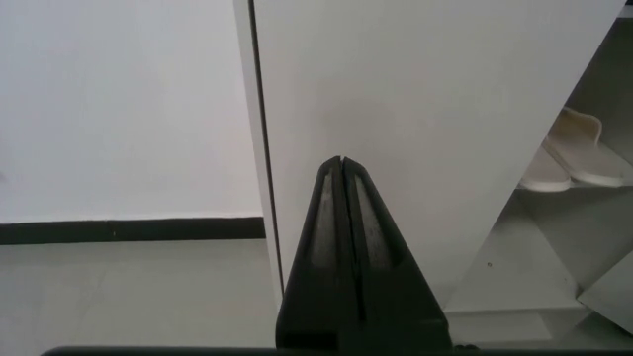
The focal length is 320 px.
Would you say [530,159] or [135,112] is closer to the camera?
[530,159]

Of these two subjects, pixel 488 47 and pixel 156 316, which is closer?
pixel 488 47

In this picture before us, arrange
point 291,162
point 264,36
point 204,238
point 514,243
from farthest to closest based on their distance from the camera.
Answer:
point 204,238 → point 514,243 → point 291,162 → point 264,36

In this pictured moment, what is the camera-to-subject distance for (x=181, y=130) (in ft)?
1.889

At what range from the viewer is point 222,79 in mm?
517

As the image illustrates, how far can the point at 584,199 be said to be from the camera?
53.0cm

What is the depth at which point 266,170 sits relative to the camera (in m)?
0.271

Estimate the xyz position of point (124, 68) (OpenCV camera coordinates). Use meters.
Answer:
(-0.297, -0.177, 0.502)

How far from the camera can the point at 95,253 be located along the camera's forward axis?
0.739 metres

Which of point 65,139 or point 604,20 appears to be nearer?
point 604,20

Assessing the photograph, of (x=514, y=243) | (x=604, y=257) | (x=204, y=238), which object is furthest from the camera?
(x=204, y=238)

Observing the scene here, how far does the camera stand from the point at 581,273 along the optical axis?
54.1 centimetres

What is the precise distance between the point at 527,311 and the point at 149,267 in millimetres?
741

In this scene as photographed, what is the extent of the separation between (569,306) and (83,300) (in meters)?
0.909

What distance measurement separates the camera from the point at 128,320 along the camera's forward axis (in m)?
0.641

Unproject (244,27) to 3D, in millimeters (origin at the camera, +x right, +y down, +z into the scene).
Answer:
(-43, -95, 198)

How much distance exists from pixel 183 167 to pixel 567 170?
24.41 inches

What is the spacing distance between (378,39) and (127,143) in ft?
1.783

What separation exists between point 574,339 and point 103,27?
0.977 metres

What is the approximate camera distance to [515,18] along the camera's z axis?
21.0cm

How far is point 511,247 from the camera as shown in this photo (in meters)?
0.603

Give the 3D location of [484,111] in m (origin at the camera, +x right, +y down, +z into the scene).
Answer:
(0.133, -0.056, 0.255)

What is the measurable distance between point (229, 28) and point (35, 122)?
39.3 cm
